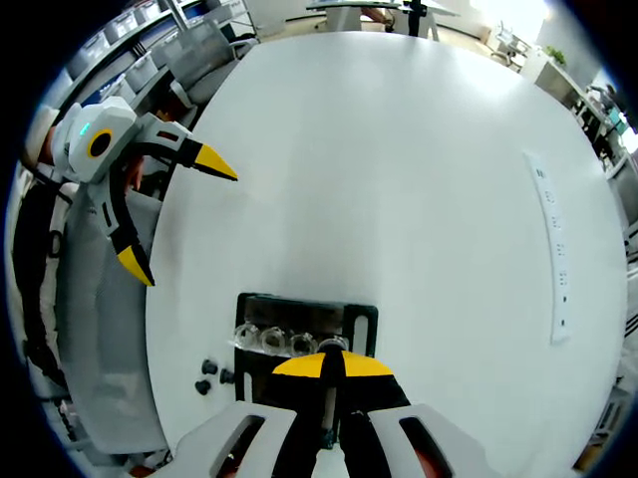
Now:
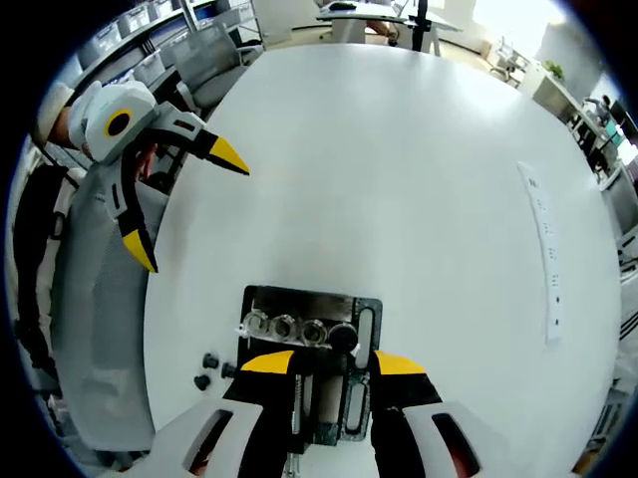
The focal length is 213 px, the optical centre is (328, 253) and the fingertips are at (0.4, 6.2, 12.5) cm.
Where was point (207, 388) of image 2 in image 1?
[208, 393]
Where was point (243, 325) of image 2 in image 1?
[236, 337]
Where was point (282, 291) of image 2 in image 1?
[273, 302]
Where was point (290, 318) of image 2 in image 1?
[280, 331]
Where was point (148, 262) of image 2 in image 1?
[144, 276]
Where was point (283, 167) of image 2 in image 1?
[276, 168]
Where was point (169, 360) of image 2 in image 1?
[171, 367]
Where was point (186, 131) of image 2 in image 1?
[170, 142]
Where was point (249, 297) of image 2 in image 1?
[242, 307]
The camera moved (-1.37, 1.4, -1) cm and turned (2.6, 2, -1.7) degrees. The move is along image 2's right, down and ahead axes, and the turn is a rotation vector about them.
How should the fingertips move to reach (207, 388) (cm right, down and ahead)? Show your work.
Match in image 1: (208, 393)
Lens distortion: too large to triangulate
Estimated depth: about 18.2 cm
Right of the camera: about -14.2 cm
Down from the camera: about 15.9 cm
Offset = (right, down, depth) - fingertips = (-14.2, 15.9, 18.2) - (0.4, 6.2, 12.5) = (-14.6, 9.7, 5.7) cm
Is that point where the fingertips would close? no
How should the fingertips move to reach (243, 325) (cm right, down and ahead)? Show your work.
Match in image 1: (236, 337)
Lens distortion: too large to triangulate
Estimated depth: about 15.7 cm
Right of the camera: about -6.9 cm
Down from the camera: about 5.9 cm
Offset = (right, down, depth) - fingertips = (-6.9, 5.9, 15.7) - (0.4, 6.2, 12.5) = (-7.3, -0.3, 3.2) cm
Is that point where the fingertips would close? no
